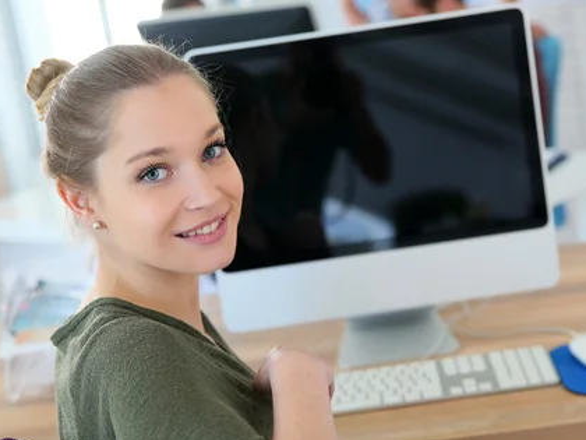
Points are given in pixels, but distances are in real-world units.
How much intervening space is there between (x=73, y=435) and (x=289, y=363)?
0.74 ft

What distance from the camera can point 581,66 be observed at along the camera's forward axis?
3680 millimetres

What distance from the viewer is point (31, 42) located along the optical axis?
5055 millimetres

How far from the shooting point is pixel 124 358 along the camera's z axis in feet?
2.91

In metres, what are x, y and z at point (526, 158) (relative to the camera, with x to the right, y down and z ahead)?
(0.34, -0.09, 1.43)

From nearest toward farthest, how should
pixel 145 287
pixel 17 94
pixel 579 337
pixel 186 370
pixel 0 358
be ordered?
pixel 186 370
pixel 145 287
pixel 579 337
pixel 0 358
pixel 17 94

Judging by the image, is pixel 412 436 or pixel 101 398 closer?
pixel 101 398

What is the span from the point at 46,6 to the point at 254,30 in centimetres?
332

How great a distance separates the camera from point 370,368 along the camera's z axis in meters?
1.44

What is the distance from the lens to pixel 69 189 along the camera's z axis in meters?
1.04

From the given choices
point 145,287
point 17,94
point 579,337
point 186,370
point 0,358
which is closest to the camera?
point 186,370

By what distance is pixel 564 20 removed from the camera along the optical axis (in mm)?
3668

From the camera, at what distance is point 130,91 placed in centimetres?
99

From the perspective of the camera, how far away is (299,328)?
5.49 ft

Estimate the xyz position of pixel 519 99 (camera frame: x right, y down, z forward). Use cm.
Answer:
(33, -17, 141)

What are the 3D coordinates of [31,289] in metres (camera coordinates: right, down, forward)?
(-0.45, 0.12, 1.72)

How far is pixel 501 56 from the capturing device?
1.40 meters

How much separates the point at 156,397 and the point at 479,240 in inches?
28.4

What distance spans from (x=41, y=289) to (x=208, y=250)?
0.75 m

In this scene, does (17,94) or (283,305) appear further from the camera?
(17,94)

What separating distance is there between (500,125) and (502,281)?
0.23 metres

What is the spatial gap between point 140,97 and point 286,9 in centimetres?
96

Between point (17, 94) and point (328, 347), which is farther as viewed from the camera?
point (17, 94)
